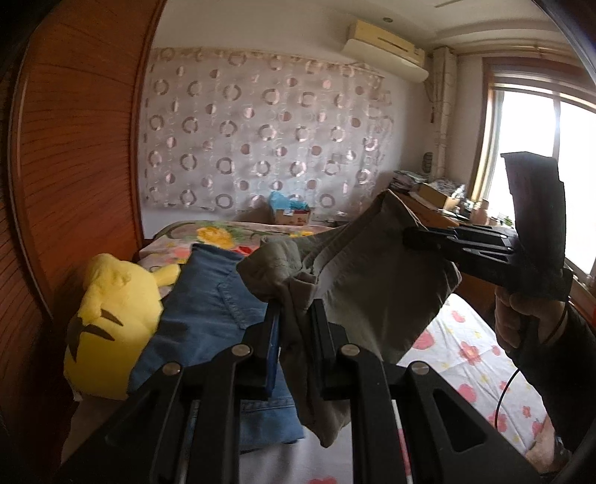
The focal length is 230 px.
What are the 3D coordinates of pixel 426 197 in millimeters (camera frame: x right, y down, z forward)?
(1131, -431, 1729)

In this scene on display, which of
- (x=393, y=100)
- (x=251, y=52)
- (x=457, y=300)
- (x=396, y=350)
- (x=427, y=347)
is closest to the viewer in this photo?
(x=396, y=350)

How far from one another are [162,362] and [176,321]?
0.058 meters

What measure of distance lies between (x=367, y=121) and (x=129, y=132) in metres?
1.891

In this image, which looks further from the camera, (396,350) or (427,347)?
(427,347)

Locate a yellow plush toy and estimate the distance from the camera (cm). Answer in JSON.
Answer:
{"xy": [112, 324], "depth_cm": 35.3}

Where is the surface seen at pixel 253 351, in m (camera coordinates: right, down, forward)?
(-0.016, 0.038, 0.076)

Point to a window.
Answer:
(528, 124)

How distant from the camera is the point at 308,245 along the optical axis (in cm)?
16.9

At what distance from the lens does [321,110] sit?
170.5 cm

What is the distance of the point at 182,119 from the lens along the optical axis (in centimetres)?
148.7

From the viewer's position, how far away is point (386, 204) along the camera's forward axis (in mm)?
208

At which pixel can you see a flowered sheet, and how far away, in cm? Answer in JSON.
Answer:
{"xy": [462, 354], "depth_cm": 32.6}

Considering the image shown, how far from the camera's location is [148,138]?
146.7cm

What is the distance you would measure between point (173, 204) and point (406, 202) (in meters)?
2.128

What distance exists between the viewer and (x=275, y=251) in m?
0.133

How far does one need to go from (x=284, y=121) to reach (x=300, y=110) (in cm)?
17.6

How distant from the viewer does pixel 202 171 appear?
174.5 centimetres

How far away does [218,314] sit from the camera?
24.5 centimetres

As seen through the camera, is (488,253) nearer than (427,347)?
Yes
